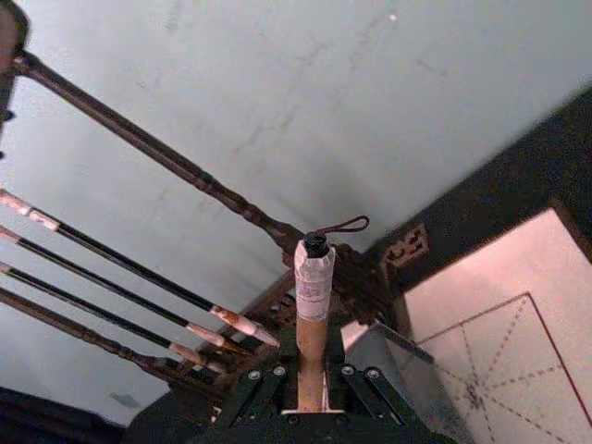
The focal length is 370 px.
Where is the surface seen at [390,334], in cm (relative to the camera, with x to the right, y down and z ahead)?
(6.5, 7.6, 24.5)

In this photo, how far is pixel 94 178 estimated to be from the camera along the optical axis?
16.00 inches

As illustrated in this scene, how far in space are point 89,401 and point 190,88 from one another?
85.1 cm

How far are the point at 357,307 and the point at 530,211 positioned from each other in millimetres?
148

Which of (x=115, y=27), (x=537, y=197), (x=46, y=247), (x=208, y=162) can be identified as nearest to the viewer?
(x=537, y=197)

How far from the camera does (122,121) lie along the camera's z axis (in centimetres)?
22.9

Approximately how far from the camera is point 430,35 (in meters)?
0.280

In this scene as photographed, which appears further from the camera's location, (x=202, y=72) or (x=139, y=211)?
(x=139, y=211)

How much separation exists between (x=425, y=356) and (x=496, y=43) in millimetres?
243

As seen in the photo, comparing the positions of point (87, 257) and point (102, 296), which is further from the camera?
point (102, 296)

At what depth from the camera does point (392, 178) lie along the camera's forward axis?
36.7 centimetres

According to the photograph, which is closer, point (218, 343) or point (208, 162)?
point (218, 343)

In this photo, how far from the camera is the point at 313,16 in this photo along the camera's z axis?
280 millimetres

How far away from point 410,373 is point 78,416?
95.9 centimetres

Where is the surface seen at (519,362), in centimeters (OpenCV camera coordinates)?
(13.6, 8.5, 21.8)

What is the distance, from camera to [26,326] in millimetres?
646

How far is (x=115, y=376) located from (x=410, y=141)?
740 mm

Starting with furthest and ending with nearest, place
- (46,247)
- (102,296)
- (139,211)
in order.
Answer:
(102,296), (46,247), (139,211)

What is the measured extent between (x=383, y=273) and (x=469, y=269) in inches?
3.03

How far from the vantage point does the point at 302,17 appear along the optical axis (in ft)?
0.921

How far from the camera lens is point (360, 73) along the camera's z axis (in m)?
0.304

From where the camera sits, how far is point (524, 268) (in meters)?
0.246

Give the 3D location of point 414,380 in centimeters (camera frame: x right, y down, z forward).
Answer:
(7.9, 10.4, 23.7)
